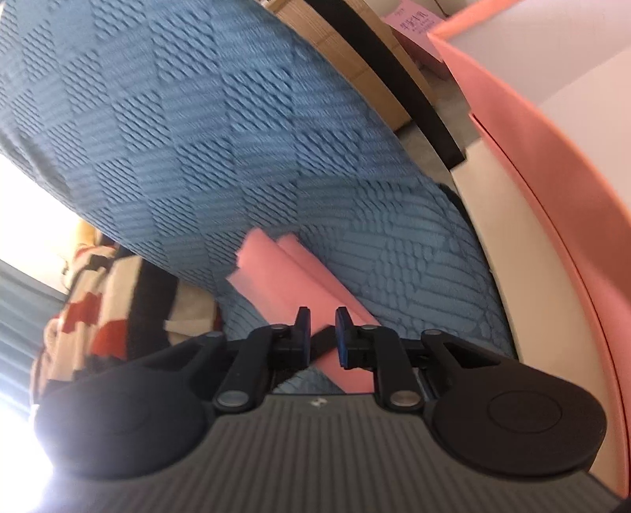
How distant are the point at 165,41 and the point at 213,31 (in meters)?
0.04

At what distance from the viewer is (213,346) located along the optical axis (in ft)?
0.26

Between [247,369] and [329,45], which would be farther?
[329,45]

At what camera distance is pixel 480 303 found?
18.2 centimetres

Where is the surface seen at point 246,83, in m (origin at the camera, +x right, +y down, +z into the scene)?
(-0.055, -0.127, 0.193)

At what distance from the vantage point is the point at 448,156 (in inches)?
9.10

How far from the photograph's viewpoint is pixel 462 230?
218mm

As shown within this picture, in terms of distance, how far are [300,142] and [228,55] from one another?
9.7cm

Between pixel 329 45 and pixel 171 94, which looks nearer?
pixel 171 94

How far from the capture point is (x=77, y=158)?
0.742 ft

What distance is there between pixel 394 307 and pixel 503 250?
0.321 feet

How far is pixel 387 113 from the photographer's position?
31.16 inches

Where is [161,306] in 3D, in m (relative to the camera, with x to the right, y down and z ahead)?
(-0.226, 0.081, 0.375)

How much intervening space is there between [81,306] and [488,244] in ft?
2.18

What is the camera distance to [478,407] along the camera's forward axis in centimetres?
4.9

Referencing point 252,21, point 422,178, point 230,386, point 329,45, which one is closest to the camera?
point 230,386

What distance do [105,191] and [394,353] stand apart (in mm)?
340

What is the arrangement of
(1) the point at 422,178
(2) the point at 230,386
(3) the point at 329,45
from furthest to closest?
(3) the point at 329,45 > (1) the point at 422,178 > (2) the point at 230,386

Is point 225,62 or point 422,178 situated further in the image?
point 422,178

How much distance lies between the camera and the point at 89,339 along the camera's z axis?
392 mm

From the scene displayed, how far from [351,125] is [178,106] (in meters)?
0.15

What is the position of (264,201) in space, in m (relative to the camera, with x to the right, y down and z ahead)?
(-0.054, -0.050, 0.289)

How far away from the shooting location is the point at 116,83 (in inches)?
6.99
